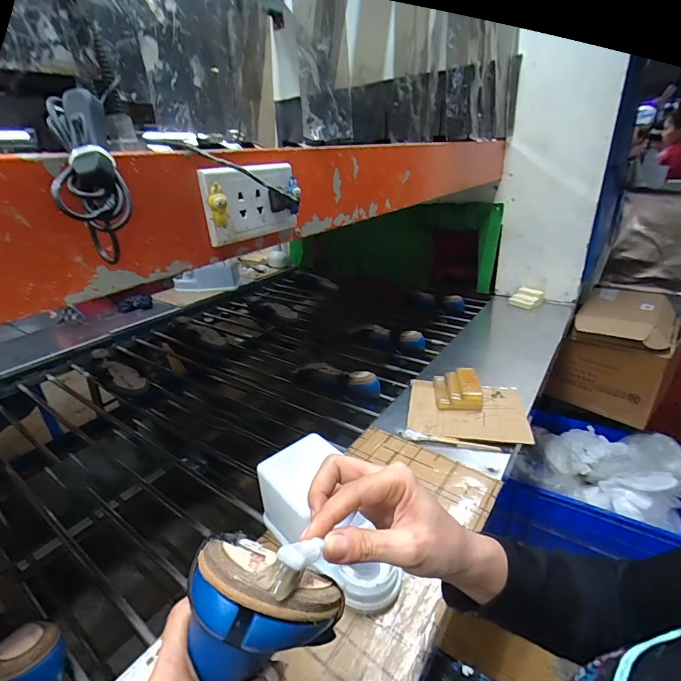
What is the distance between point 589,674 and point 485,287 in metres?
1.29

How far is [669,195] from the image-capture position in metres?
1.75

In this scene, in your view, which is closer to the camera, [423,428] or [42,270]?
[42,270]

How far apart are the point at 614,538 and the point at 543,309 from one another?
0.71 metres

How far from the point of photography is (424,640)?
387mm

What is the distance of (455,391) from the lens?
28.72 inches

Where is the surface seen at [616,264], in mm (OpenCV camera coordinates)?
(1491, -413, 2048)

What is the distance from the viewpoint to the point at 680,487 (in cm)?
112.9

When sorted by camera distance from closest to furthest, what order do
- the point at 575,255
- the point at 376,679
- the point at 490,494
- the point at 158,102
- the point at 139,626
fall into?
the point at 158,102, the point at 376,679, the point at 139,626, the point at 490,494, the point at 575,255

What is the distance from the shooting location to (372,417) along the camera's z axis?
33.02 inches

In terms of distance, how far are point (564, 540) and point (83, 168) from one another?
149.6 cm

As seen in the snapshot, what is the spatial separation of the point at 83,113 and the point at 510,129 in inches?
51.67

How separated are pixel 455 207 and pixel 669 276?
1545mm

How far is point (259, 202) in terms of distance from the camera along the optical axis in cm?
40.1

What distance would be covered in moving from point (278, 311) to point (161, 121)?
102.6 centimetres

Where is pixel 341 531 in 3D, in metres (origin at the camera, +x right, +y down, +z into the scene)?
(0.001, 0.117, 0.232)

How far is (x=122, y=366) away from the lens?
0.99 meters

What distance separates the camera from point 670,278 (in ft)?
6.53

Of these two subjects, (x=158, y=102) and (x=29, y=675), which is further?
(x=29, y=675)

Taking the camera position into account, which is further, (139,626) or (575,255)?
(575,255)

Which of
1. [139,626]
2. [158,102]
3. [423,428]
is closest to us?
[158,102]

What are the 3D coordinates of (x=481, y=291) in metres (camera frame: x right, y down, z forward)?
(0.520, -0.182, 1.399)

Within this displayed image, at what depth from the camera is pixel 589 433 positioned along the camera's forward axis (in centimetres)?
135.9
